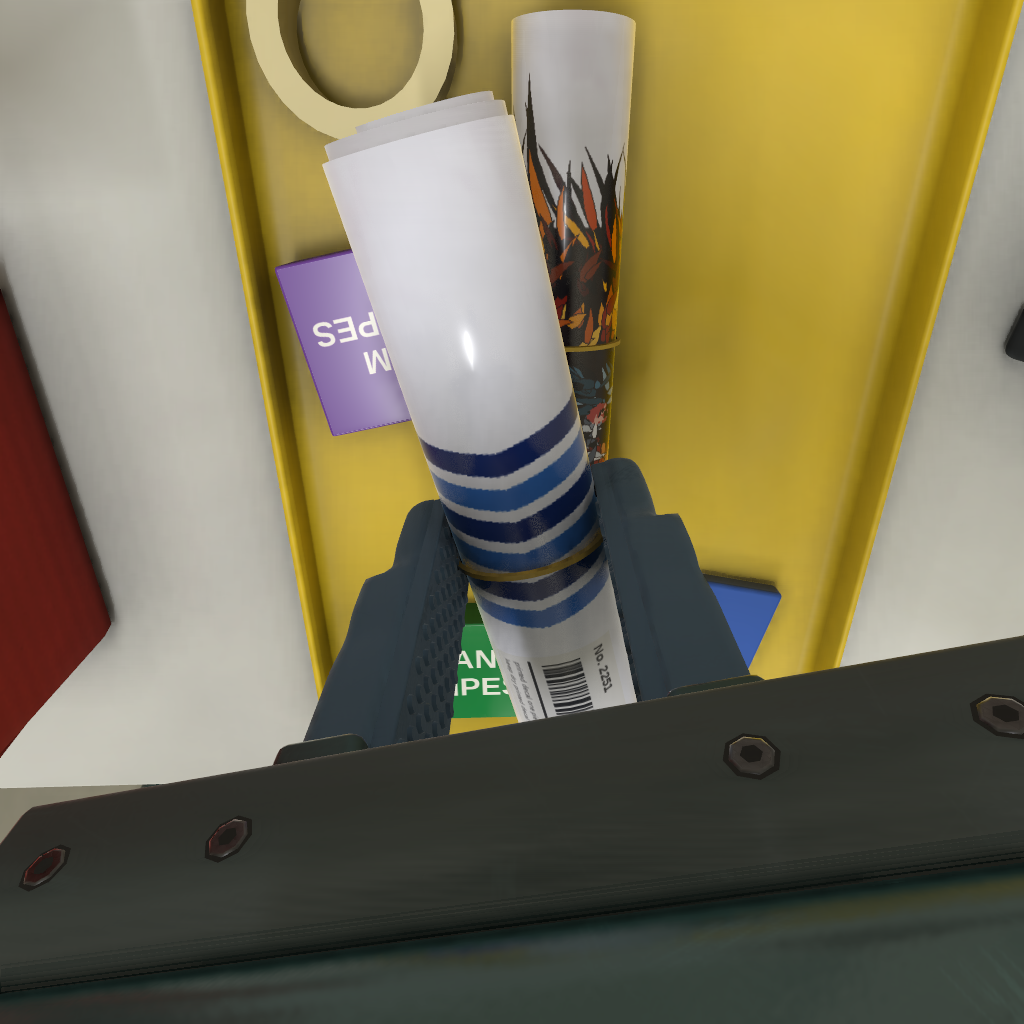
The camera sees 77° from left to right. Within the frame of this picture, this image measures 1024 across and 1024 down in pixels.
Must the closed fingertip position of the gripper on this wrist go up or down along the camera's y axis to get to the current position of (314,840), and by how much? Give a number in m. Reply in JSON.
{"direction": "down", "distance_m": 0.030}

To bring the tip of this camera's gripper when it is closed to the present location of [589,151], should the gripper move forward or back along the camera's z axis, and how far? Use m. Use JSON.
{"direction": "forward", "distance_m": 0.021}

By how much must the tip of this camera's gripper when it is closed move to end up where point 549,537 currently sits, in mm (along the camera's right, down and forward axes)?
(4, 4, -22)

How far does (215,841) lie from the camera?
0.204 ft

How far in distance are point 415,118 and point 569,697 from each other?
12.1 centimetres

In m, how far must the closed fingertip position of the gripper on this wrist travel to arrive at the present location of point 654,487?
0.109

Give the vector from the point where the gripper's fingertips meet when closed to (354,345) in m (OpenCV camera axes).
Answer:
(-0.054, -0.054, 0.049)

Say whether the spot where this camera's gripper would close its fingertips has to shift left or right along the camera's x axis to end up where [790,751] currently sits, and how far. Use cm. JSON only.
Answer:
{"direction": "right", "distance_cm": 2.0}

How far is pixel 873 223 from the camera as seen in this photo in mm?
209

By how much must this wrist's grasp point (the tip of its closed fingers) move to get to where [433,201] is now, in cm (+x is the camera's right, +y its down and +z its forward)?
(-1.6, -5.0, -5.3)

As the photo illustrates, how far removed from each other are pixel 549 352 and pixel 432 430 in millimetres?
27

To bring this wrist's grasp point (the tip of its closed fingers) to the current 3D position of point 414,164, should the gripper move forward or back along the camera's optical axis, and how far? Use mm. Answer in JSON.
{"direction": "back", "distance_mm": 55}

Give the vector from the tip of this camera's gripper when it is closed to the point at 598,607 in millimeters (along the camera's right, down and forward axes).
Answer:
(16, 21, -9)

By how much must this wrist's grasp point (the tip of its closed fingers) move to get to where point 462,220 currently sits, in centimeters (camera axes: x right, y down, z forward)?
(-1.2, -4.8, -5.1)

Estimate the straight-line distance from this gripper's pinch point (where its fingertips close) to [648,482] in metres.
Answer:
0.107

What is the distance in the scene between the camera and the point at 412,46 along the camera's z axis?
7.26 inches

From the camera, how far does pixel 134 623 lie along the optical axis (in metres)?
0.274

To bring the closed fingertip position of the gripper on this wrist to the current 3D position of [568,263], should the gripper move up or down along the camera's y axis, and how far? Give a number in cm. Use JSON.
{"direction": "up", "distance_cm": 7.3}

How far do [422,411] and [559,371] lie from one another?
0.089 feet

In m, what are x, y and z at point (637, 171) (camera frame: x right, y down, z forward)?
(0.039, -0.107, 0.200)
